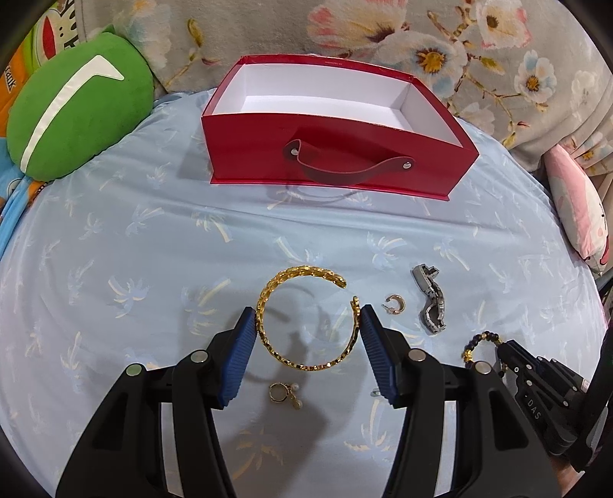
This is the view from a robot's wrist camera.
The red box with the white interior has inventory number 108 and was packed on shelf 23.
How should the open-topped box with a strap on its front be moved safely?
Support it from underneath and keep it level so nothing tips out.
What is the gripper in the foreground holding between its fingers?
It is holding a gold-coloured, open ring-shaped bangle.
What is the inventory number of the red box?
108
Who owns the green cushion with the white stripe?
Can't tell from the photo
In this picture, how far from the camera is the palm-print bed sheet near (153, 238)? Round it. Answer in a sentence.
The palm-print bed sheet near (153, 238) lies at roughly 21 centimetres from the camera.
